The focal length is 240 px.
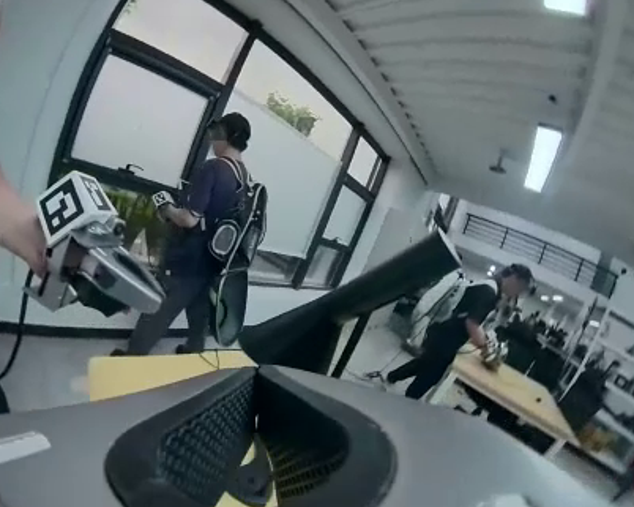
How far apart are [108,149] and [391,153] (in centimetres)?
340.8

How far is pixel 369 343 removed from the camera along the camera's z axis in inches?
126.01

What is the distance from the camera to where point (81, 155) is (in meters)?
0.944

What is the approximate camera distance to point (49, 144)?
2.396 feet

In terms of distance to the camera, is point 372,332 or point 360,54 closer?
point 360,54

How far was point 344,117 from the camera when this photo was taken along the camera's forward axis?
8.469 feet

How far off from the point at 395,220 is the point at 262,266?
6.213 feet

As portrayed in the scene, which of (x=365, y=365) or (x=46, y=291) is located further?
(x=365, y=365)

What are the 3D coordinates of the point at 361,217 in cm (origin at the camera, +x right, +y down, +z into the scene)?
(65.3, -51.8, 347.8)

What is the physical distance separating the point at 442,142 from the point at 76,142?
384.1cm

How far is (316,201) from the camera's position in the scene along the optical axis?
273.4cm

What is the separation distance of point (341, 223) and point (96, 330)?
2901 mm

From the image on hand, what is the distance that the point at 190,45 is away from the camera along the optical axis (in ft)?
3.877

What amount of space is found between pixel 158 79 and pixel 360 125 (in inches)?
90.73

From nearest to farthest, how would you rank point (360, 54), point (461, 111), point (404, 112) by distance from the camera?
point (360, 54) → point (461, 111) → point (404, 112)

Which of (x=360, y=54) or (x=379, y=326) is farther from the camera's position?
(x=379, y=326)

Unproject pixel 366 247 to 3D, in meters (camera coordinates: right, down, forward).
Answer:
(0.702, -0.088, 3.424)

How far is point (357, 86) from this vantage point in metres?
2.107

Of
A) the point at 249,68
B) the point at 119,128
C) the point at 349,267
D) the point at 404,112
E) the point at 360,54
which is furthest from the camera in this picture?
the point at 349,267

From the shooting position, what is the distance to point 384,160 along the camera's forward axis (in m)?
3.434

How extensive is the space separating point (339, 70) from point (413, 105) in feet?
3.343

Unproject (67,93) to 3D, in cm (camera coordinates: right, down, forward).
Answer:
(-127.2, -89.4, 67.6)

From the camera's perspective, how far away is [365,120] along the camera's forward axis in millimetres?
2731
